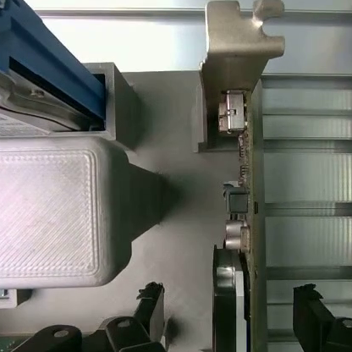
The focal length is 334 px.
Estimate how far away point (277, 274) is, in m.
0.212
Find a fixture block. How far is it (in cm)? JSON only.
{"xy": [34, 208], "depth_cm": 6.1}
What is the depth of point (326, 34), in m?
0.209
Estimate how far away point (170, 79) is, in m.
0.204
